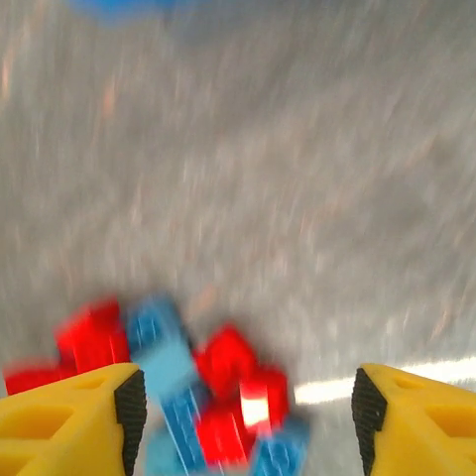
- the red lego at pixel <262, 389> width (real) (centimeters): 3.3
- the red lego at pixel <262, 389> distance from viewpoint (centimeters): 24.8
